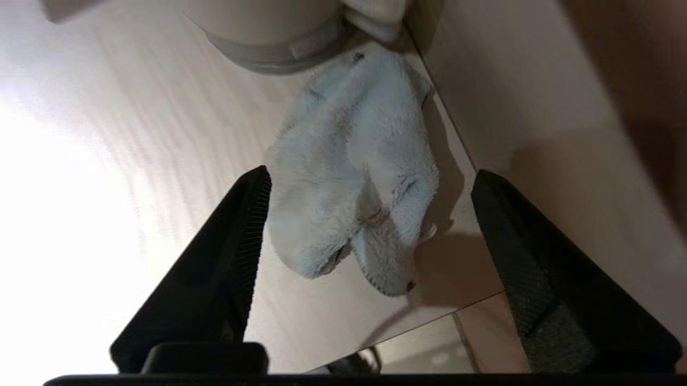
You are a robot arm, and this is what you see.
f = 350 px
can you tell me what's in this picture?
a pale fuzzy cloth lies crumpled on a light wood-look surface between two black gripper fingers, with a rounded pale object behind it.

Which one's nearer, the spot at pixel 276,155 or the spot at pixel 65,26?
the spot at pixel 276,155

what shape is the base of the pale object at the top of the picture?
its base looks rounded.

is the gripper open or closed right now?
it's open

The cloth seen at 348,177 is how far from the camera?
around 22.9 centimetres

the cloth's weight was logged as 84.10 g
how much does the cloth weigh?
the cloth weighs 84.10 g.

